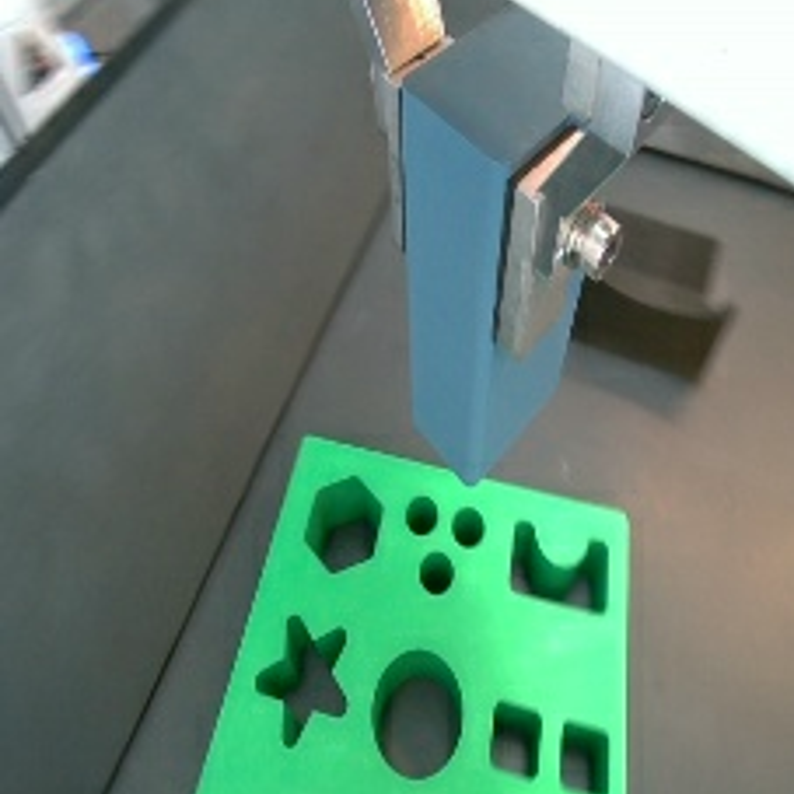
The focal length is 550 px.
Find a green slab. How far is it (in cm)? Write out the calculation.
Location: (512, 603)
Endpoints: (246, 631), (623, 637)
Apparent size = sqrt((623 - 246)^2 + (637 - 631)^2) = 377 px
Actual size: about 23.0 cm
Depth = focal length * actual size / apparent size = 550 * 23.0 / 377 = 33.6 cm
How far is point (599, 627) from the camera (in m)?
0.334
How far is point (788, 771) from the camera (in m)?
0.344
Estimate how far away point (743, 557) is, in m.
0.405
